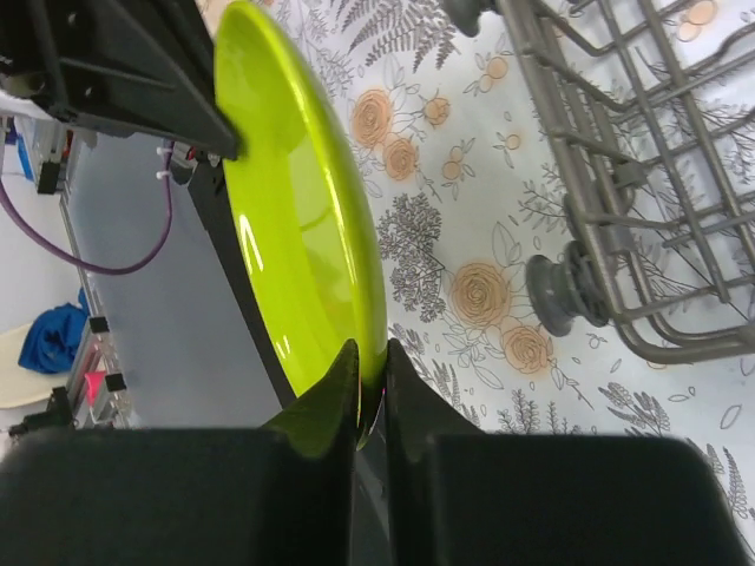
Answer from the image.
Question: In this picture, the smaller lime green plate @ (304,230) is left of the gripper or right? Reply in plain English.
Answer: To reach the smaller lime green plate @ (304,230), the hand has to go left.

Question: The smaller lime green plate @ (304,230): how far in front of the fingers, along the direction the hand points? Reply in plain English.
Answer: Along the tool axis, the smaller lime green plate @ (304,230) sits beyond the tool tip by 6.2 centimeters.

